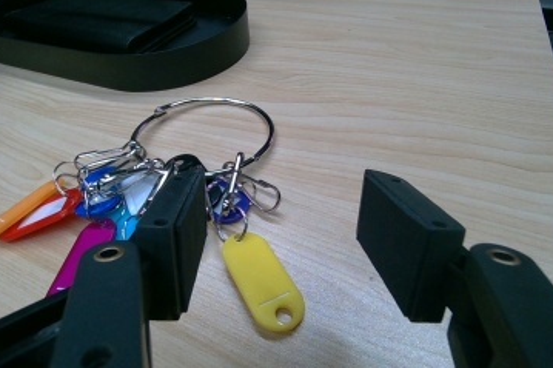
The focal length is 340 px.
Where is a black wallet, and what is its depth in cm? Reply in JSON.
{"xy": [116, 25], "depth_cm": 29.9}
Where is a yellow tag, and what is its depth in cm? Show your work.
Location: (273, 296)
Edges: (242, 239), (290, 330)
Span in the image = sqrt((290 - 242)^2 + (330 - 239)^2) = 103 px
Physical span: about 4.2 cm
Depth = focal length * physical span / span in the image = 340 * 4.2 / 103 = 13.9 cm
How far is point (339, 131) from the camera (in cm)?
20.7
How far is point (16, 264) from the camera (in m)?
0.157
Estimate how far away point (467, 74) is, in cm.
24.2
